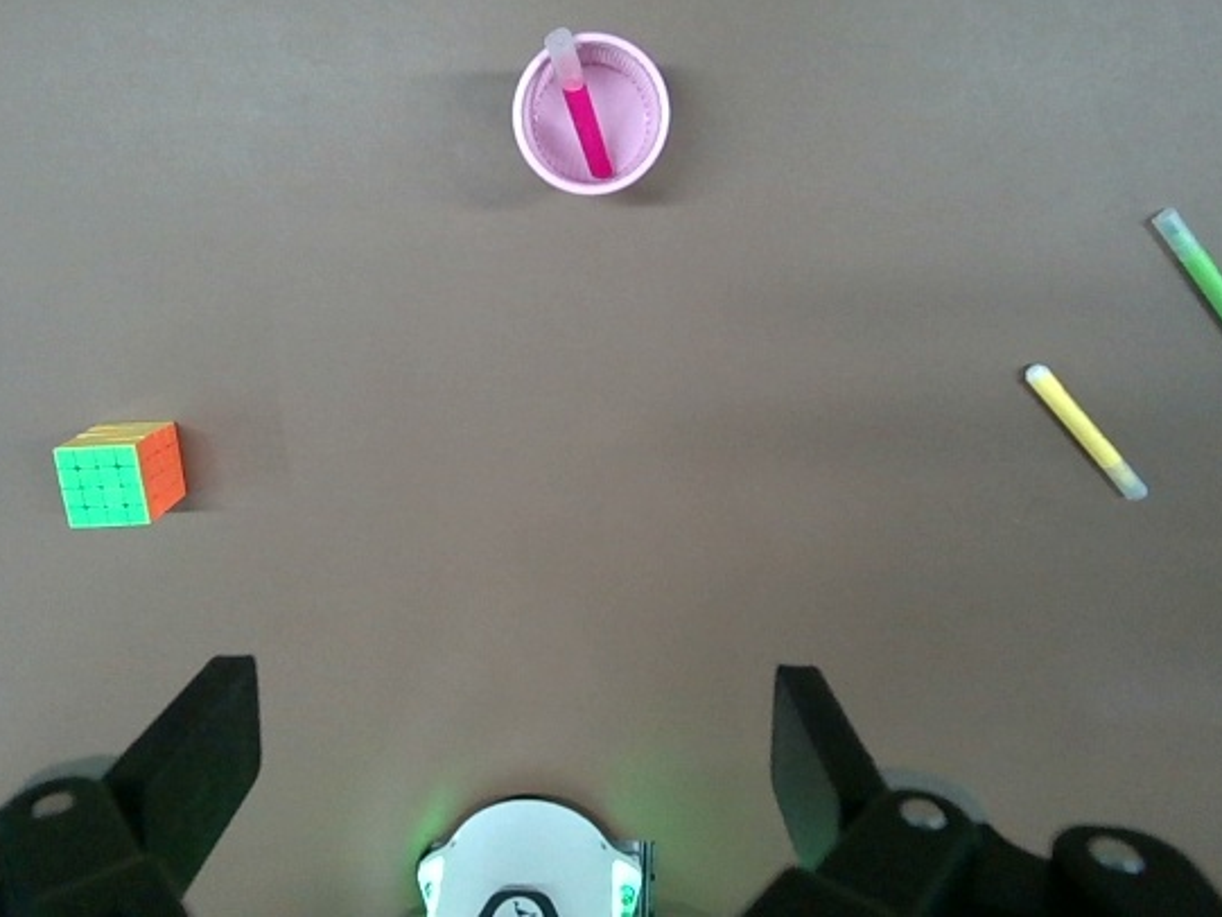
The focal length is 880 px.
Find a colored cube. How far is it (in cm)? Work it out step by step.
Position in the image: (120, 475)
Edge pixels: (114, 426), (125, 524)
Span in pixels = √((125 − 114)² + (524 − 426)²) = 99 px
Real span ≈ 7.2 cm
Distance from the camera = focal length × real span ÷ span in pixels = 880 × 7.2 ÷ 99 = 64.0 cm
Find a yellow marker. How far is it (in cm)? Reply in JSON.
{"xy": [1049, 387], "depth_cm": 62.1}
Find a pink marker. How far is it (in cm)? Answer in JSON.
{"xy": [561, 41], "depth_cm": 48.3}
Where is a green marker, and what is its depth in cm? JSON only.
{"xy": [1168, 222], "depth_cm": 59.3}
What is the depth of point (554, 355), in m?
0.63
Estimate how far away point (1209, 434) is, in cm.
63.8
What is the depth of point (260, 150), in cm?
60.3
